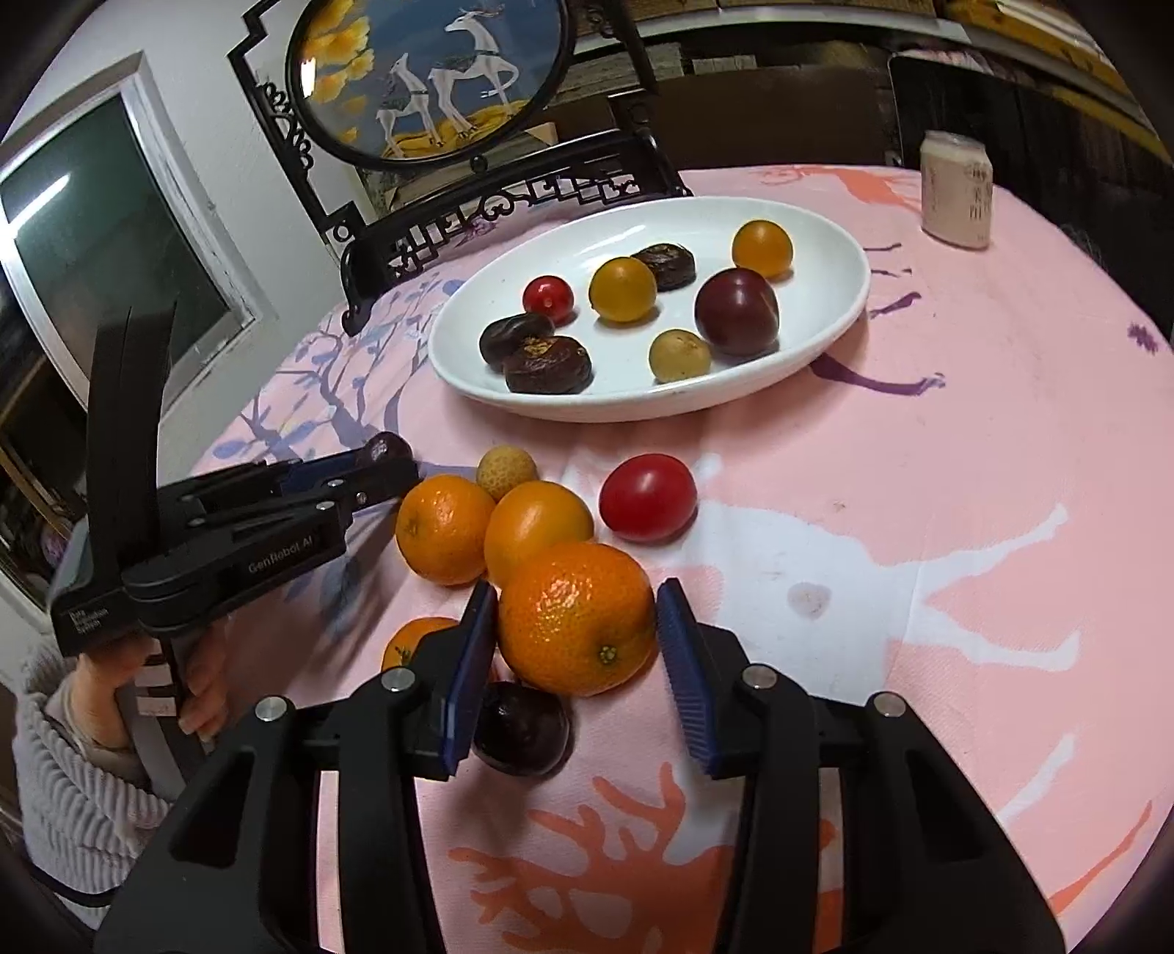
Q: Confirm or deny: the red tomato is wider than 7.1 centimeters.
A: Nope
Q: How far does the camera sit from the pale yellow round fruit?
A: 17.4 centimeters
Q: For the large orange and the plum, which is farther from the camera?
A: The plum
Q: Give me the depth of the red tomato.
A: 14.3 centimeters
